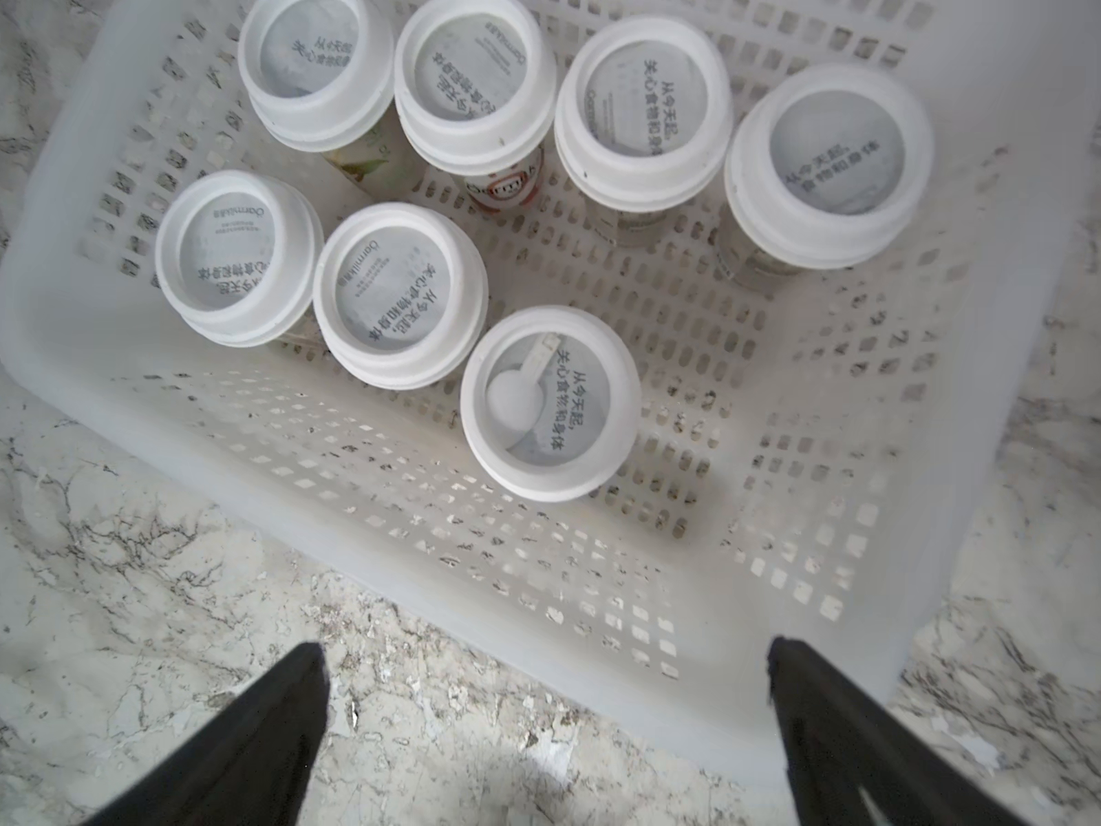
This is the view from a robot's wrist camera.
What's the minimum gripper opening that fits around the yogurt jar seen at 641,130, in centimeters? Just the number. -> 6.8
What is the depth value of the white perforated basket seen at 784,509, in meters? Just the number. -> 0.193
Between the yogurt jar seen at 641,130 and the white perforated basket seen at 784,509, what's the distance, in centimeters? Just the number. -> 15.3
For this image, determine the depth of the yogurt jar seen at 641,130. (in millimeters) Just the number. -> 180
